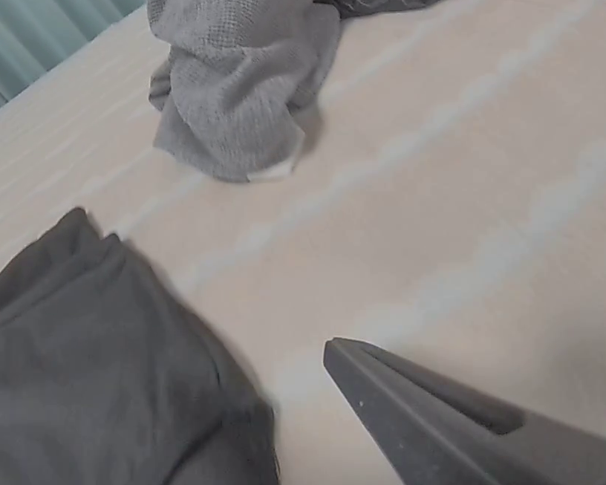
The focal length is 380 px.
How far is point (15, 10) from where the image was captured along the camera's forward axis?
37.38 inches

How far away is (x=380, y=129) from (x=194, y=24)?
126 mm

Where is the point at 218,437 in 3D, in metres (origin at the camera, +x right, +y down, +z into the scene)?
(-0.026, 0.072, 0.137)

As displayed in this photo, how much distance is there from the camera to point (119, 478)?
0.133 meters

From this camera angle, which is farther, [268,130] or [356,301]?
[268,130]

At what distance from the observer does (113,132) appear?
1.163 feet

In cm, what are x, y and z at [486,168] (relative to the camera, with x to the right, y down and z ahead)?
(8.4, -2.9, 17.8)

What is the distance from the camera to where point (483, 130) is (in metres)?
0.190

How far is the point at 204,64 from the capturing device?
0.209 metres

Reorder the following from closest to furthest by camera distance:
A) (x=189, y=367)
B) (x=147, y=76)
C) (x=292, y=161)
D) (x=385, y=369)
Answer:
(x=385, y=369) < (x=189, y=367) < (x=292, y=161) < (x=147, y=76)

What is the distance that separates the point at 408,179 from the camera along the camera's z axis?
191mm

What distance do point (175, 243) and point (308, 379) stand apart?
113 mm

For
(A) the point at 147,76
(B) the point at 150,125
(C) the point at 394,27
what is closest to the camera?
(C) the point at 394,27

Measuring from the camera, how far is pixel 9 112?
725mm

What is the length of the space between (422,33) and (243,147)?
16.0cm

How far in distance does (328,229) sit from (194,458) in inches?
4.41

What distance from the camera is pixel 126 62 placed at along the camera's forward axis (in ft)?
1.660

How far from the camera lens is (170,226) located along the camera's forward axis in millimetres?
229

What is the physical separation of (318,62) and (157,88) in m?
0.162

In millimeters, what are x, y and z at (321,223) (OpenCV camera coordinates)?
(9, -9, 194)

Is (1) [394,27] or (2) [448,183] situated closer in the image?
(2) [448,183]

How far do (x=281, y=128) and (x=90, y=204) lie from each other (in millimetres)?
181

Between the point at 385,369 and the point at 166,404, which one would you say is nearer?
the point at 385,369
